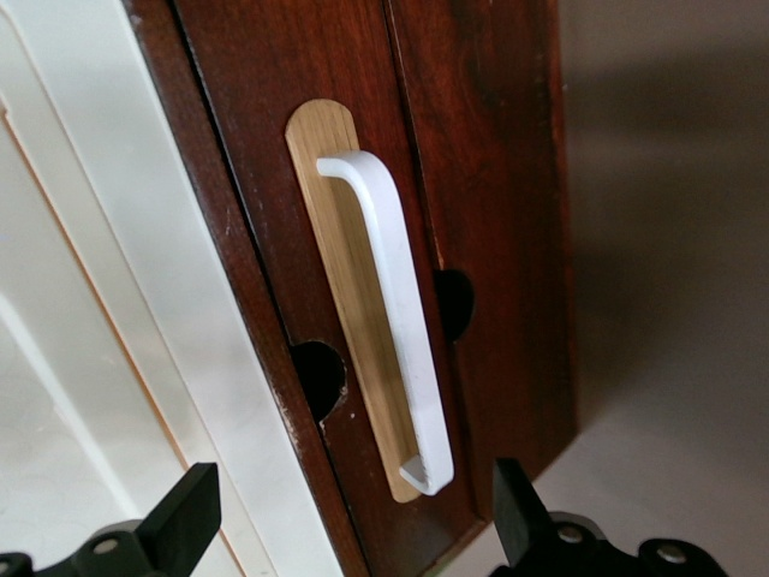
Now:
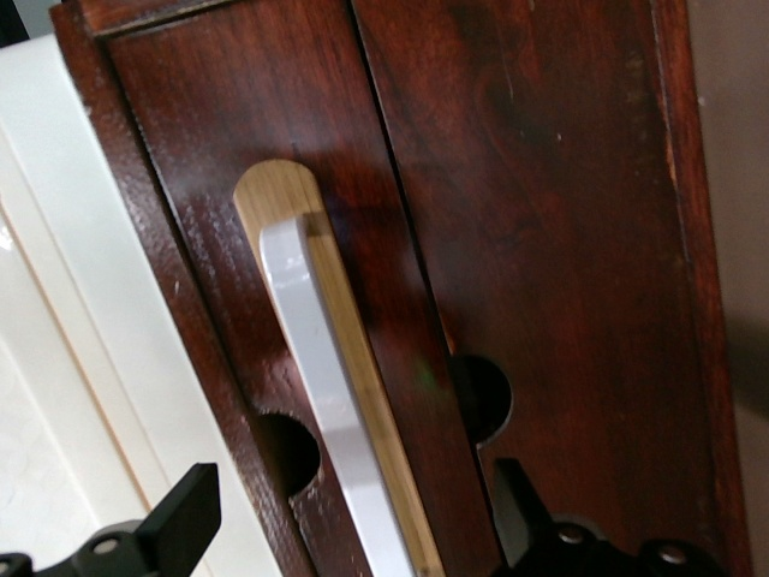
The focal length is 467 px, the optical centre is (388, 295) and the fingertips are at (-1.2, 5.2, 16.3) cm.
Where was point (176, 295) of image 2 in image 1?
[226, 231]
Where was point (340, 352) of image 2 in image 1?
[416, 269]
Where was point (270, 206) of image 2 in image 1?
[319, 142]
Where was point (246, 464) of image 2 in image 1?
[287, 398]
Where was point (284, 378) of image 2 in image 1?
[319, 308]
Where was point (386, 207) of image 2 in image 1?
[398, 148]
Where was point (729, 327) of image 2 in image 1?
[575, 240]
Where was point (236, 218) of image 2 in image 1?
[285, 152]
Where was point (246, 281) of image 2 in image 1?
[291, 215]
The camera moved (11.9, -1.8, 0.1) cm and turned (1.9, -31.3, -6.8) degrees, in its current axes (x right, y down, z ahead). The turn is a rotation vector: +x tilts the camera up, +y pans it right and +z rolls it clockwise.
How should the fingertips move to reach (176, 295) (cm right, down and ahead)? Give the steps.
Match in image 1: (226, 231)
Lens distortion: small
Without the rotation = (226, 231) rotated by (-1.9, 31.3, 6.8) degrees = (496, 246)
Parallax in x = 496 - 176 = 320 px
Pixels from centre = 496 - 388 = 108 px
Depth = (focal length * move right - pixels from centre * move ahead) / parallax = (467 * 11.9 - 108 * 0.1) / 320 = (5557.3 - 10.8) / 320 = 5546.5 / 320 = 17.3 cm
Right of the camera = (x - centre x) * depth / focal length = (176 - 388) * 17.3 / 467 = -7.9 cm
Down from the camera = (y - centre y) * depth / focal length = (295 - 295) * 17.3 / 467 = 0.0 cm
Offset = (right, down, depth) - fingertips = (-7.9, 0.0, 17.3) - (-1.2, 5.2, 16.3) = (-6.7, -5.2, 1.0) cm
Between the fingers? no
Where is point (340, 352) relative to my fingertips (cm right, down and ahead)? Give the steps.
Match in image 1: (416, 269)
Lens distortion: small
Without the rotation = (416, 269) rotated by (-1.9, 31.3, 6.8) degrees = (714, 303)
Parallax in x = 714 - 340 = 374 px
Pixels from centre = 714 - 388 = 326 px
Depth = (focal length * move right - pixels from centre * move ahead) / parallax = (467 * 11.9 - 326 * 0.1) / 374 = (5557.3 - 32.6) / 374 = 5524.7 / 374 = 14.8 cm
Right of the camera = (x - centre x) * depth / focal length = (340 - 388) * 14.8 / 467 = -1.5 cm
Down from the camera = (y - centre y) * depth / focal length = (352 - 295) * 14.8 / 467 = 1.8 cm
Offset = (right, down, depth) - fingertips = (-1.5, 1.8, 14.8) - (-1.2, 5.2, 16.3) = (-0.3, -3.4, -1.5) cm
Between the fingers? no
